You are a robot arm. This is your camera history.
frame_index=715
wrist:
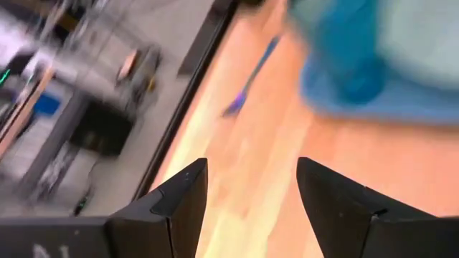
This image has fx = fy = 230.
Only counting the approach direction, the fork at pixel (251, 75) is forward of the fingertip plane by 39 centimetres.
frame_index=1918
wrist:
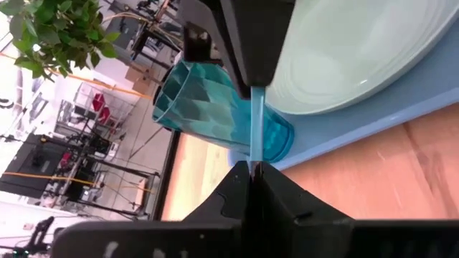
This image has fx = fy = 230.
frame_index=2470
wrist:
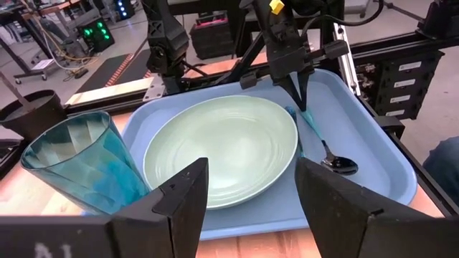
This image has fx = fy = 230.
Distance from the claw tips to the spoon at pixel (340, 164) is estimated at 25 centimetres.
